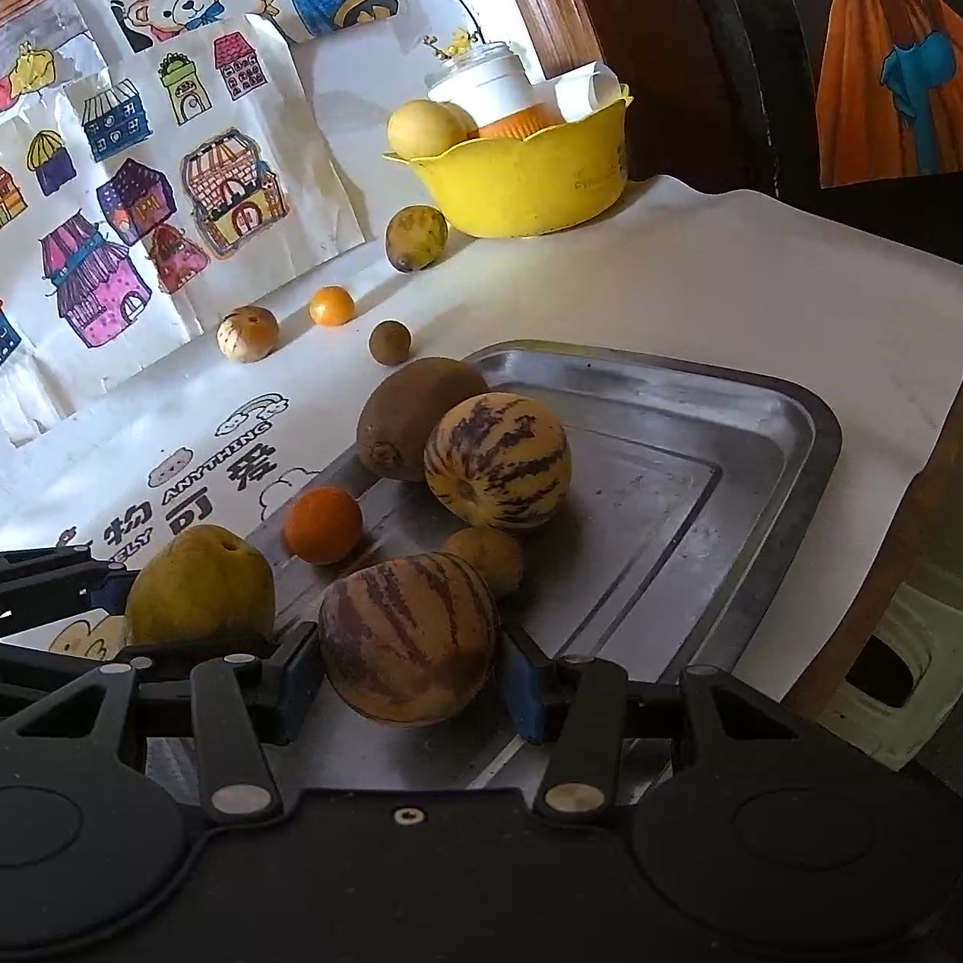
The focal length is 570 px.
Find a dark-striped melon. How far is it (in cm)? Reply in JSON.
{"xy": [404, 628], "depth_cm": 12.3}
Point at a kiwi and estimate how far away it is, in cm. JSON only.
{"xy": [413, 398], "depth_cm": 22.9}
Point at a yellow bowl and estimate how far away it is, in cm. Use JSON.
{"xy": [556, 178], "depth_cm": 36.0}
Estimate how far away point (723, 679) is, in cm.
8.1
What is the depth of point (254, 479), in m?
0.317
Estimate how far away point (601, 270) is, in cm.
34.4
